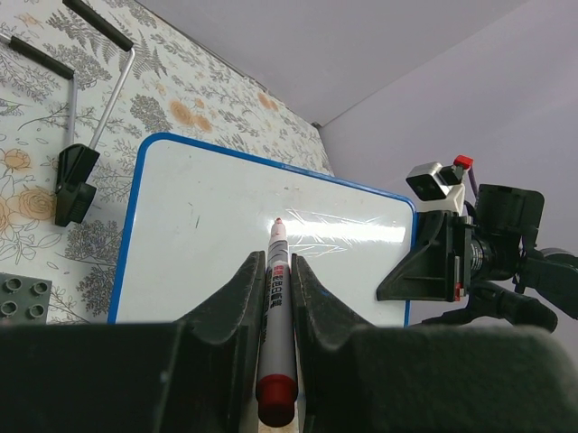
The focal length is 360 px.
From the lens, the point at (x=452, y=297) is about 375 mm away.
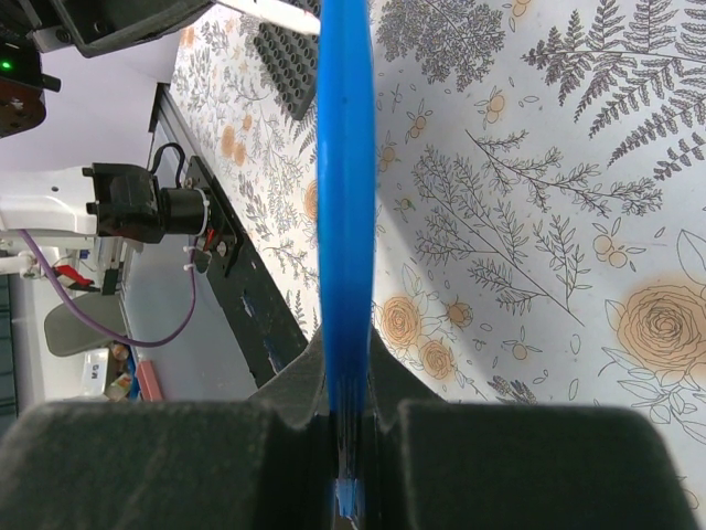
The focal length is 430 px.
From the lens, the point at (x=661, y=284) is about 198 mm away.
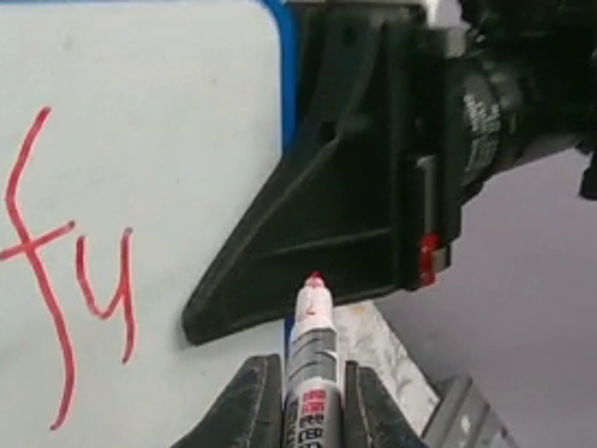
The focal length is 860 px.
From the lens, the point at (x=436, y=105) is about 296 mm away.
